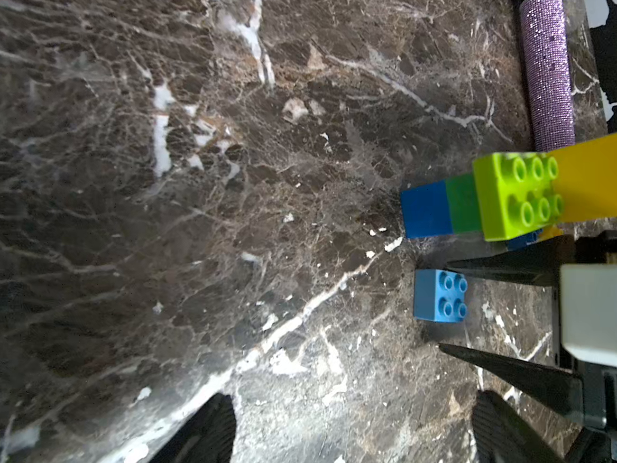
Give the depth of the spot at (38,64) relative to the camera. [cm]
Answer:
13.2 cm
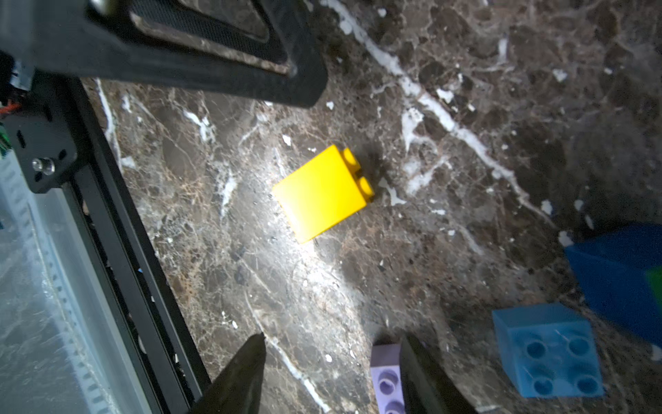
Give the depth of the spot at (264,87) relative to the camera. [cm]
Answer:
8.3 cm
